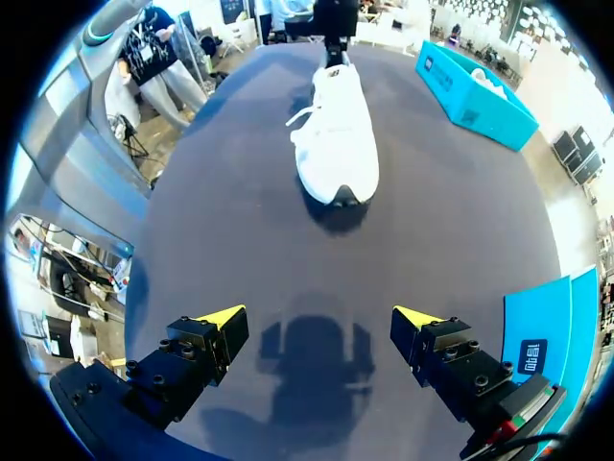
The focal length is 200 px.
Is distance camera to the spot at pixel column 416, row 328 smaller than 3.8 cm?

No.

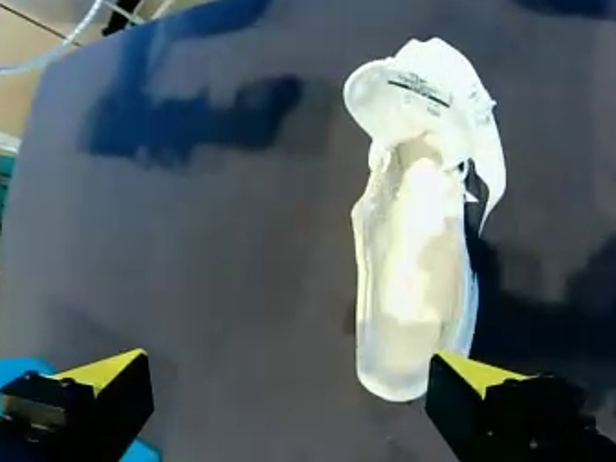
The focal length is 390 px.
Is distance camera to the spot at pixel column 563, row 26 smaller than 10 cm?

No.

